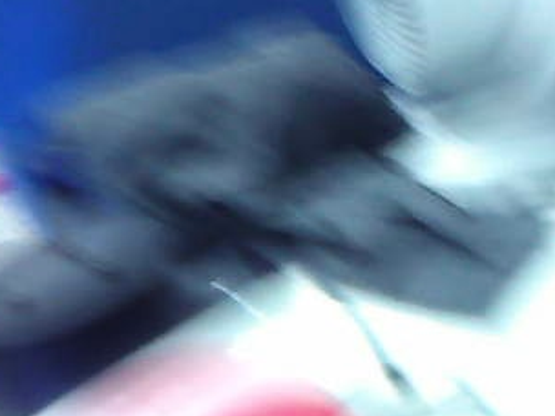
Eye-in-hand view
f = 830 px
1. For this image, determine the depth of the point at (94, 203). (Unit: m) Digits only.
0.512
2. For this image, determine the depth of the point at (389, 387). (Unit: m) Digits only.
0.415
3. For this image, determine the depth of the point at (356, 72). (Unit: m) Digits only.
0.596
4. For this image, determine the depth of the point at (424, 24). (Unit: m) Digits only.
0.539
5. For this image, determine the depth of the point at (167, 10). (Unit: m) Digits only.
0.672
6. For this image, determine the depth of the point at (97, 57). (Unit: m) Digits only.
0.673
